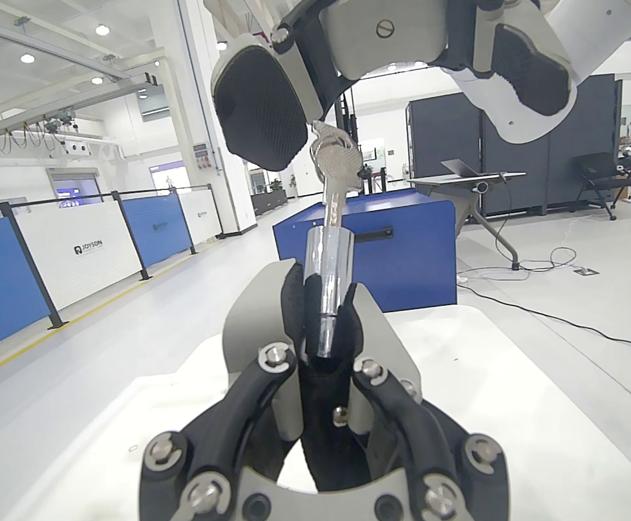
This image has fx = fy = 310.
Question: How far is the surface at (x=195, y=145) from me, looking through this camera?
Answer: Roughly 6.17m

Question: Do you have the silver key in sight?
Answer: Yes

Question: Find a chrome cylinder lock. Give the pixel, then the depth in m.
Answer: (x=329, y=267), 0.12m

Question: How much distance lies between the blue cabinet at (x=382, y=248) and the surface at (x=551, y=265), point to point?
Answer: Roughly 2.33m

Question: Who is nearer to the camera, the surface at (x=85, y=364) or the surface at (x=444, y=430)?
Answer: The surface at (x=444, y=430)

